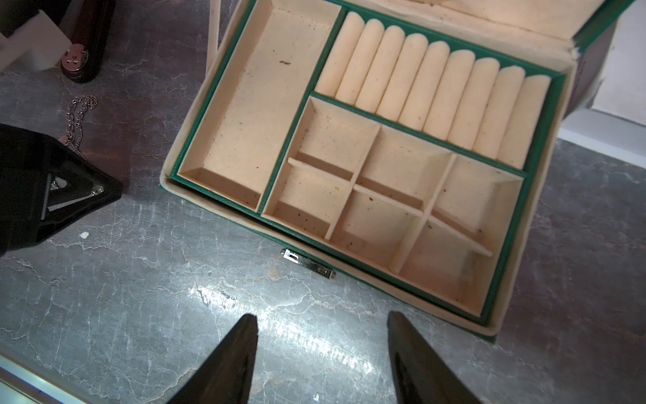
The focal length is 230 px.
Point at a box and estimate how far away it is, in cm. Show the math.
Location: (404, 211)
Endpoints: (211, 67), (546, 169)
Apparent size = sqrt((546 - 211)**2 + (169 - 67)**2) = 350 px
Physical size ~ 22.4 cm
Depth = focal length * physical size / apparent size = 230 * 22.4 / 350 = 14.7 cm
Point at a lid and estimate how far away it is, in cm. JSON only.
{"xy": [577, 20], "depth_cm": 14.1}
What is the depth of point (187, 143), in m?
0.16
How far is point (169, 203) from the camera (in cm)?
21.5
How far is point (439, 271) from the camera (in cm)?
14.9
